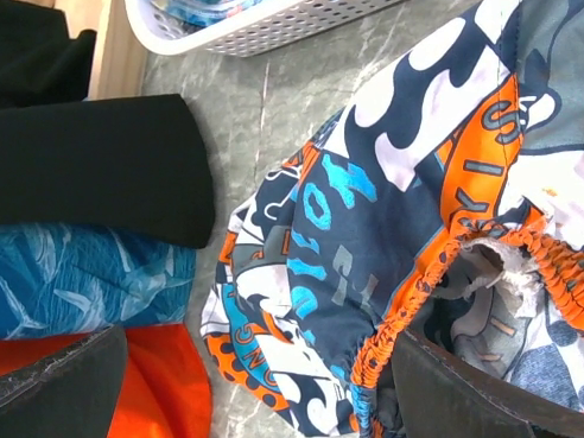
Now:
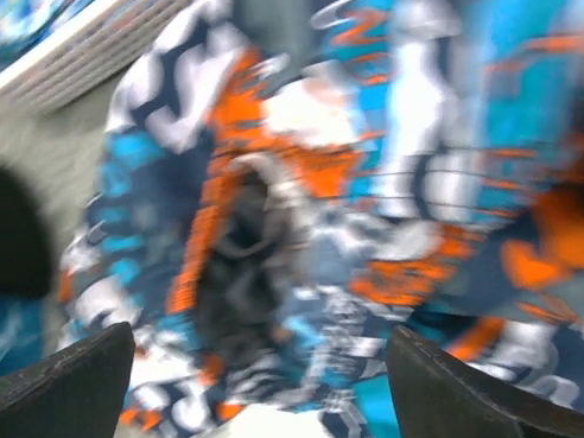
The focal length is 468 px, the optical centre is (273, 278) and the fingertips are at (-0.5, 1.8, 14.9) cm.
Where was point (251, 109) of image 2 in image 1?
[499, 152]
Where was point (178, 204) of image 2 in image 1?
[381, 259]
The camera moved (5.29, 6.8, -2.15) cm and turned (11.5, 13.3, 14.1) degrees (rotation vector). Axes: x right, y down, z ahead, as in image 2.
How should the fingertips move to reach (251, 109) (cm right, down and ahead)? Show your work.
Same point in image 1: (499, 152)
Lens distortion: small
Corrected for the turn = (499, 152) rotated by (-11.5, -13.3, -14.1) degrees = (350, 221)
Parallax in y = 221 - 109 = 112 px
Pixels from centre = 221 - 278 = -57 px
Depth = (focal length * move down - pixels from centre * move ahead) / parallax = (468 * 6.8 - (-57) * (-2.15)) / 112 = (3182.4 - 122.55) / 112 = 3059.85 / 112 = 27.3 cm
Right of the camera = (x - centre x) * depth / focal length = (251 - 273) * 27.3 / 468 = -1.3 cm
Down from the camera = (y - centre y) * depth / focal length = (109 - 278) * 27.3 / 468 = -9.9 cm
From the fingertips = (right, down, depth) - fingertips = (-1.3, -9.9, 27.3) - (-0.5, 1.8, 14.9) = (-0.8, -11.7, 12.4) cm
Between the fingers? no
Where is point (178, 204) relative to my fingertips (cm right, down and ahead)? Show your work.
Same point in image 1: (381, 259)
Lens distortion: small
Corrected for the turn = (381, 259) rotated by (-11.5, -13.3, -14.1) degrees = (275, 340)
Parallax in y = 340 - 204 = 136 px
Pixels from centre = 340 - 278 = 62 px
Depth = (focal length * move down - pixels from centre * move ahead) / parallax = (468 * 6.8 - 62 * (-2.15)) / 136 = (3182.4 - (-133.3)) / 136 = 3315.7 / 136 = 24.4 cm
Right of the camera = (x - centre x) * depth / focal length = (178 - 273) * 24.4 / 468 = -5.0 cm
Down from the camera = (y - centre y) * depth / focal length = (204 - 278) * 24.4 / 468 = -3.9 cm
From the fingertips = (right, down, depth) - fingertips = (-5.0, -3.9, 24.4) - (-0.5, 1.8, 14.9) = (-4.5, -5.7, 9.5) cm
Between the fingers? no
